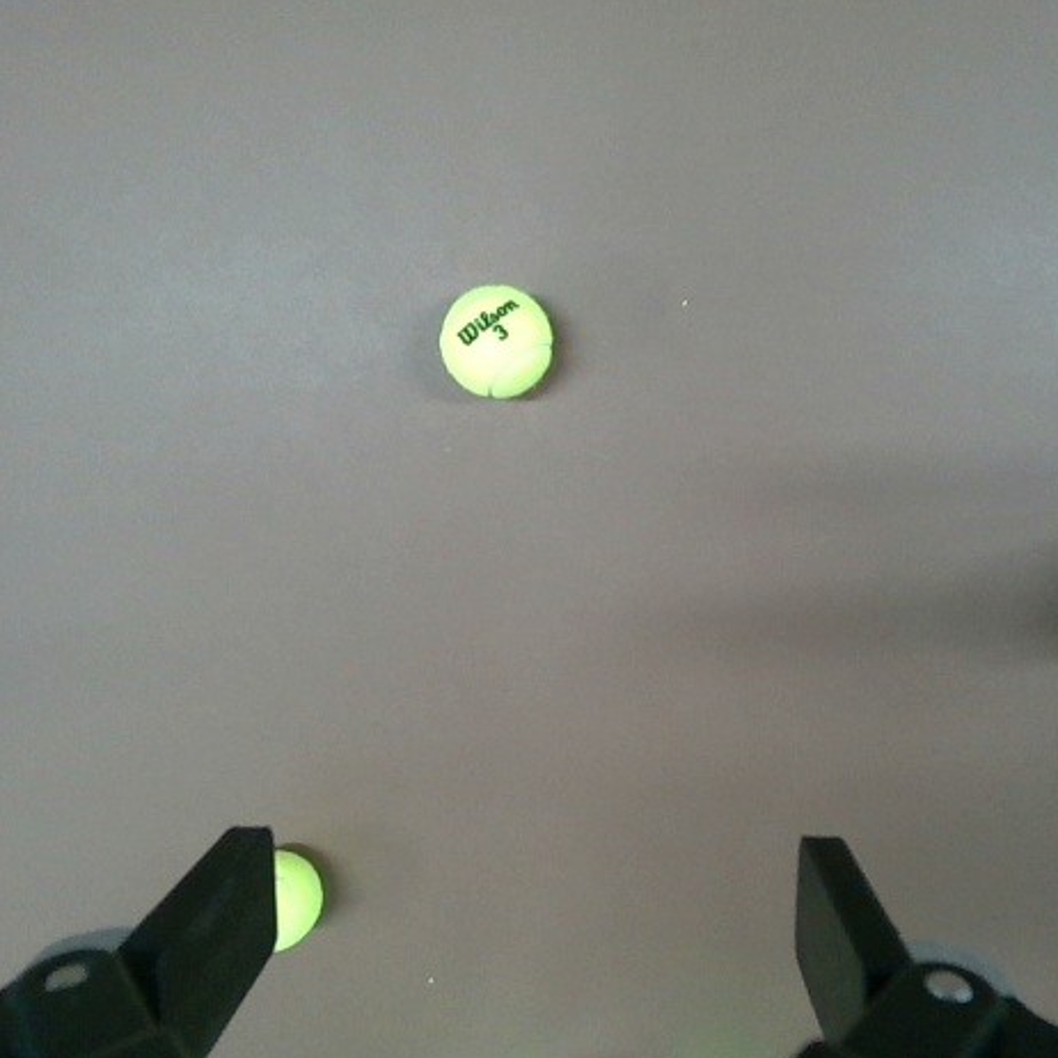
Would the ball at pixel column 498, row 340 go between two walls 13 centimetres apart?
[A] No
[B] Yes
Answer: [B] Yes
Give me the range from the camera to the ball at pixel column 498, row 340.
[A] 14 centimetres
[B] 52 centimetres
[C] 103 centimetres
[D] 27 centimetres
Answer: [B] 52 centimetres
